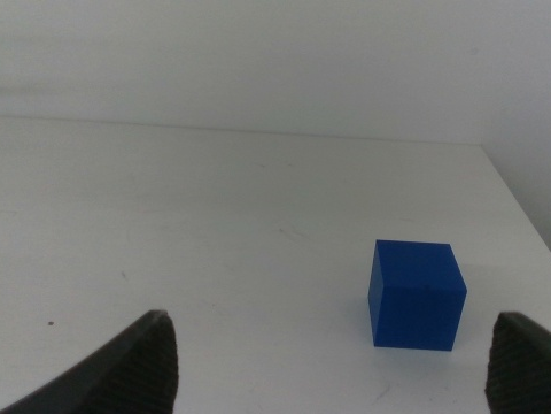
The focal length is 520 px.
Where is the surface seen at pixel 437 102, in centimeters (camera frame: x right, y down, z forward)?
(19.8, -12.7, 62.2)

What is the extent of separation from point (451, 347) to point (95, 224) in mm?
302

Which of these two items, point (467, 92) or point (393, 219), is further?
point (467, 92)

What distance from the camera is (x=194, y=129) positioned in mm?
648

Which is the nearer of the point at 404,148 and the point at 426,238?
the point at 426,238

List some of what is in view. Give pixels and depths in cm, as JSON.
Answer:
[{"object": "blue cube", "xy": [417, 292], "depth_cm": 31.0}]

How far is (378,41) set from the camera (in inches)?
23.32

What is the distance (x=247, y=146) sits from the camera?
2.010ft

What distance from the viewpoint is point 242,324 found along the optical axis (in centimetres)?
35.5

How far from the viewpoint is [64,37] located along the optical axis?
0.62 m

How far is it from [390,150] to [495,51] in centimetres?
16.3

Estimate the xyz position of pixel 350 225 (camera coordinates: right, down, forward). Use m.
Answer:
(0.068, 0.017, 0.469)

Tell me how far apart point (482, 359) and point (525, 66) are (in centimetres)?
40.4

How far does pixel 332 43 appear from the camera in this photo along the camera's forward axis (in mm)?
597

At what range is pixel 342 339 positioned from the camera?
0.35 metres

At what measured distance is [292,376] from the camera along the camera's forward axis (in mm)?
318

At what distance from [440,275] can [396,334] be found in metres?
0.05

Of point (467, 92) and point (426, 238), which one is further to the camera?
point (467, 92)
